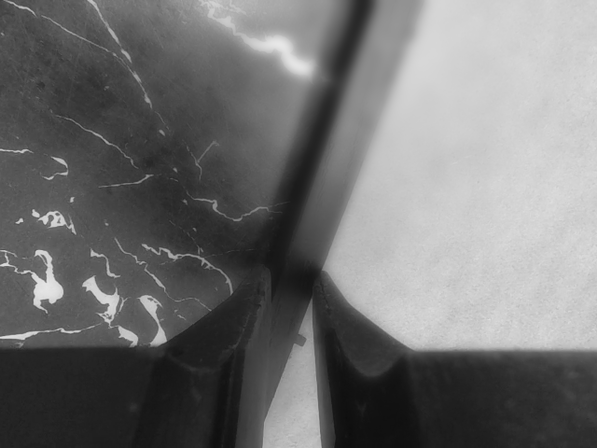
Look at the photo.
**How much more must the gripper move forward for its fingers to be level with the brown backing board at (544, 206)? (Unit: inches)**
1.5

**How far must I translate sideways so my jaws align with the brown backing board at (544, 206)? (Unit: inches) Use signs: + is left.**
-4.3

